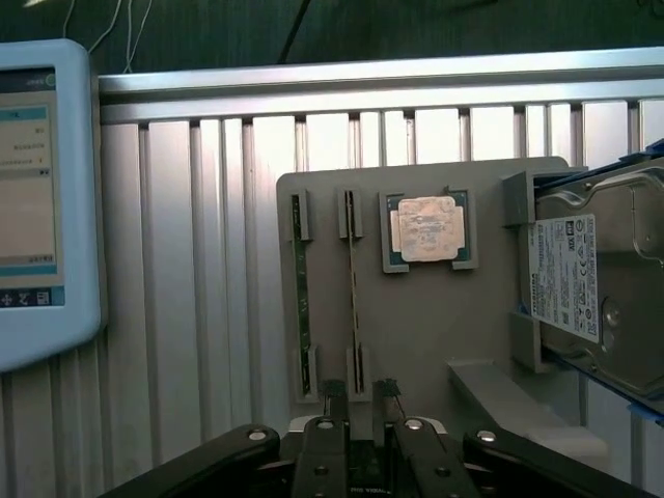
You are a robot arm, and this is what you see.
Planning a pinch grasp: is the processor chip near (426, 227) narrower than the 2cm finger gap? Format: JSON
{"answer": false}
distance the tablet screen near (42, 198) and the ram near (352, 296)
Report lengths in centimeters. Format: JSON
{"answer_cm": 22.5}
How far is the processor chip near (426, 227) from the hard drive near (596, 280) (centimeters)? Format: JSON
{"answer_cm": 10.9}
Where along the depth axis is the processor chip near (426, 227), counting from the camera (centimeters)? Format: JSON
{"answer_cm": 27.7}
